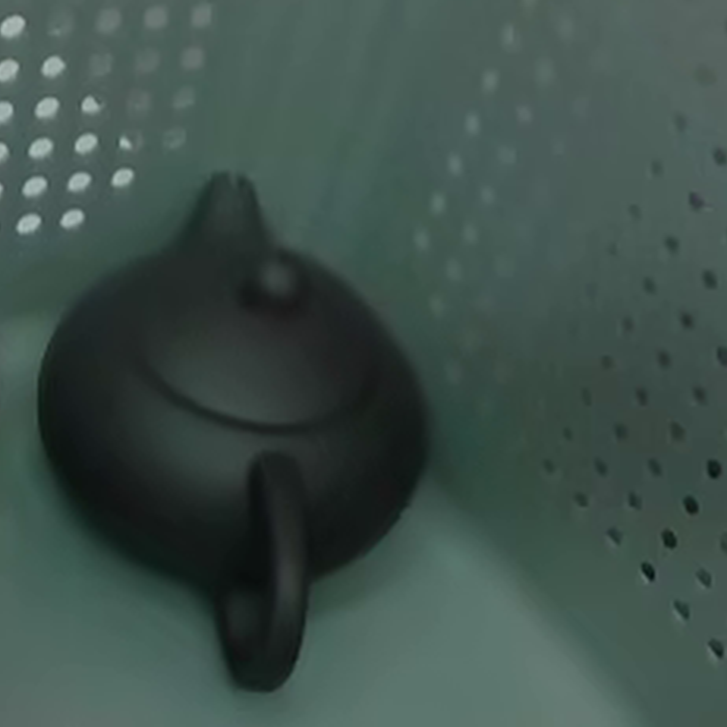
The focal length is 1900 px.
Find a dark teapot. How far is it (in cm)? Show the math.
Pixel: (228, 404)
Opposite edges: (107, 279), (359, 556)
Size in pixels = sqrt((359 - 107)**2 + (556 - 279)**2) = 374 px
Physical size ~ 8.3 cm
Depth = focal length * physical size / size in pixels = 1900 * 8.3 / 374 = 42.2 cm
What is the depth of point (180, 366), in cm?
39.9
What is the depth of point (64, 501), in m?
0.426
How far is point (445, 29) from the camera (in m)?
0.405
